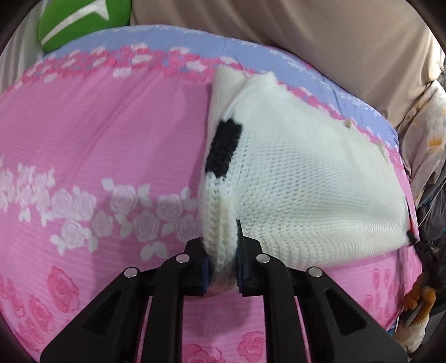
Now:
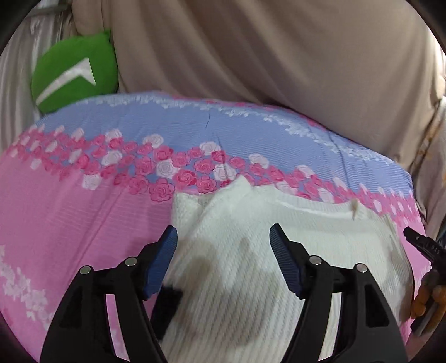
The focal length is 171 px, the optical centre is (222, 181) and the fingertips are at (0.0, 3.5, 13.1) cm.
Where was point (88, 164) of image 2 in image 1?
[117, 62]
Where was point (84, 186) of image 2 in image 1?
[115, 74]
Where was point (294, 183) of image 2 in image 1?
[298, 94]
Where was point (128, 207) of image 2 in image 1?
[164, 84]
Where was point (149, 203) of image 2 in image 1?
[184, 82]
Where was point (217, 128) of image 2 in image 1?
[232, 50]
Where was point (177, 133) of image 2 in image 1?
[200, 47]
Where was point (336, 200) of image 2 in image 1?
[332, 116]
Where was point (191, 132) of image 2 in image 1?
[211, 49]
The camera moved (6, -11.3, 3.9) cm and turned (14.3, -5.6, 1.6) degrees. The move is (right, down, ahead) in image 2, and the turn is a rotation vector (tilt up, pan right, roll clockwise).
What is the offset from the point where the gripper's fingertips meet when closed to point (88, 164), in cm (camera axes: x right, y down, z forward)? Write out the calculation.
In image 1: (117, 62)
Lens distortion: significant, but it mostly cancels in the depth
Corrected for the turn = (117, 62) rotated by (-14.3, 5.6, -1.6) degrees = (147, 123)
Disparity in x = 147 − 88 = 59 px
Pixels from centre = 147 − 222 = -75 px
Depth = (focal length × move right − pixels from centre × move ahead) ÷ disparity = (171 × 6 − (-75) × 3.9) ÷ 59 = (1026 − (-292.5)) ÷ 59 = 1318.5 ÷ 59 = 22.3 cm
Right of the camera ≈ -22.7 cm
Down from the camera ≈ -2.9 cm
From the fingertips = (right, down, depth) − fingertips = (-22.7, -2.9, 22.3) − (0.0, 3.5, 13.1) = (-22.7, -6.4, 9.2) cm
Between the fingers? no
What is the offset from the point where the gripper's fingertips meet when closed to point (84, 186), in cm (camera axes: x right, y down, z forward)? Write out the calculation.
In image 1: (115, 74)
Lens distortion: too large to triangulate
Depth ≈ 19.7 cm
Right of the camera ≈ -20.9 cm
Down from the camera ≈ 0.7 cm
From the fingertips = (right, down, depth) − fingertips = (-20.9, 0.7, 19.7) − (0.0, 3.5, 13.1) = (-20.9, -2.8, 6.6) cm
Between the fingers? no
